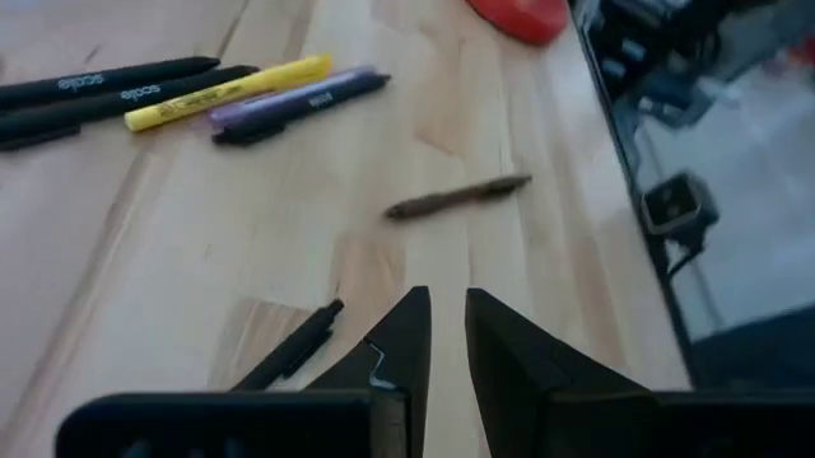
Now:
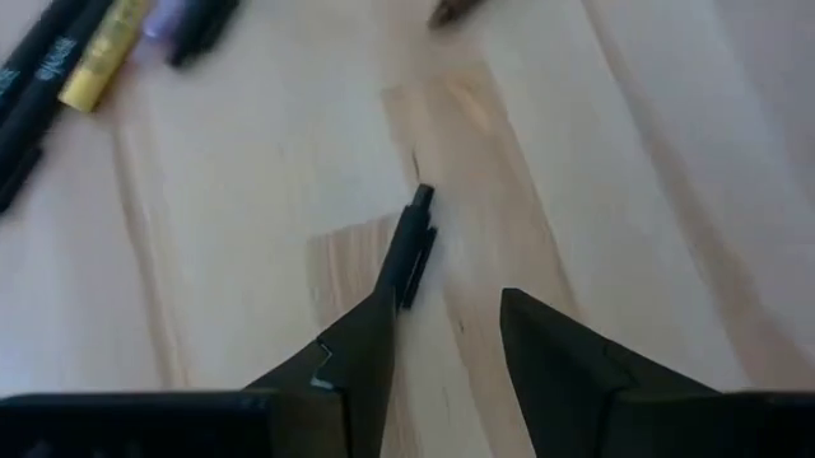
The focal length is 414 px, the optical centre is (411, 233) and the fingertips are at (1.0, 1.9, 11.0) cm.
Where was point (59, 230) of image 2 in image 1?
[46, 189]
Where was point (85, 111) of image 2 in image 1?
[132, 130]
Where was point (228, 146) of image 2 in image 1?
[219, 209]
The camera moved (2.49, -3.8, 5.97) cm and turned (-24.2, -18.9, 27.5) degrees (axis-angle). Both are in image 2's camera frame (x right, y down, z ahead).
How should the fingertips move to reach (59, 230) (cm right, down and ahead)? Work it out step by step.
Same point in image 1: (46, 189)
Lens distortion: small
Without the rotation = (46, 189) rotated by (24.2, 18.9, -27.5) degrees = (205, 156)
Parallax in x = 205 − 59 = 146 px
Pixels from centre = 205 − 411 = -206 px
Depth = (focal length × move right − pixels from centre × move ahead) ÷ parallax = (414 × 2.49 − (-206) × 5.97) ÷ 146 = (1030.86 − (-1229.82)) ÷ 146 = 2260.68 ÷ 146 = 15.5 cm
Right of the camera ≈ -13.4 cm
Down from the camera ≈ -0.1 cm
Offset = (right, down, depth) − fingertips = (-13.4, -0.1, 15.5) − (1.0, 1.9, 11.0) = (-14.4, -2.0, 4.5) cm
Is that point where the fingertips would close? no
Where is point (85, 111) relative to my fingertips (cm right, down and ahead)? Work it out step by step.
Same point in image 1: (132, 130)
Lens distortion: small
Without the rotation = (132, 130) rotated by (24.2, 18.9, -27.5) degrees = (220, 71)
Parallax in x = 220 − 85 = 135 px
Pixels from centre = 220 − 411 = -191 px
Depth = (focal length × move right − pixels from centre × move ahead) ÷ parallax = (414 × 2.49 − (-191) × 5.97) ÷ 135 = (1030.86 − (-1140.27)) ÷ 135 = 2171.13 ÷ 135 = 16.1 cm
Right of the camera = (x − centre x) × depth ÷ focal length = (85 − 411) × 16.1 ÷ 414 = -12.7 cm
Down from the camera = (y − centre y) × depth ÷ focal length = (111 − 233) × 16.1 ÷ 414 = -4.7 cm
Offset = (right, down, depth) − fingertips = (-12.7, -4.7, 16.1) − (1.0, 1.9, 11.0) = (-13.7, -6.6, 5.1) cm
Is that point where the fingertips would close? no
